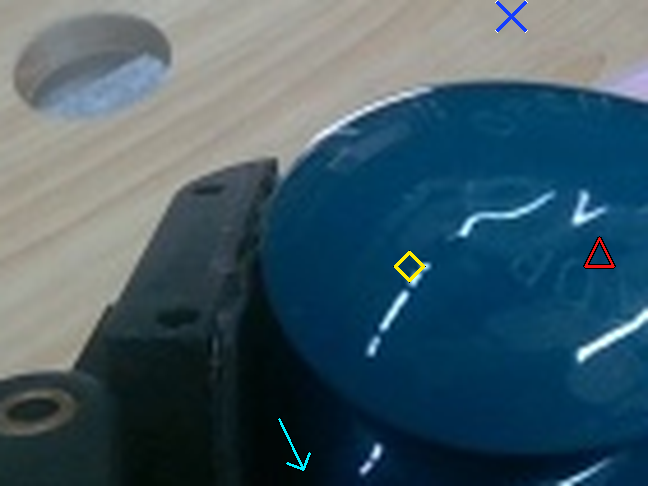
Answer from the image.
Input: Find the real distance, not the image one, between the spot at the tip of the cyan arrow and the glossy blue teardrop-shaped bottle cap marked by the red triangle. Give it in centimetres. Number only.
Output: 3.2
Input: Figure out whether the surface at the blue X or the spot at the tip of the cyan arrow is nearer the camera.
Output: spot at the tip of the cyan arrow
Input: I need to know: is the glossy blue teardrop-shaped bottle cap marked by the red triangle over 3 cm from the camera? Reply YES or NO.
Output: YES
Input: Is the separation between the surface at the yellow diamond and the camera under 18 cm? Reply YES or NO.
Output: YES
